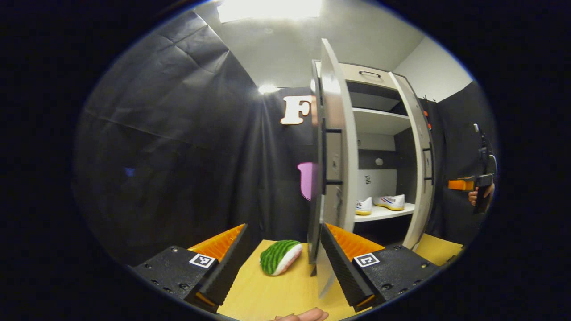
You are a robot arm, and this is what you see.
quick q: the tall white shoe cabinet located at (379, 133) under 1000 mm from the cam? Yes
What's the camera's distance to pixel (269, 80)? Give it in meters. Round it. About 1.03 m
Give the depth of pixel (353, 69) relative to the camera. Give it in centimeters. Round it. About 47 cm
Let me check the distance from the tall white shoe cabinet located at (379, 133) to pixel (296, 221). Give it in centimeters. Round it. About 84 cm
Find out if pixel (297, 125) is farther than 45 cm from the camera Yes
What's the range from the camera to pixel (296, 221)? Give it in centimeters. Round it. About 94 cm
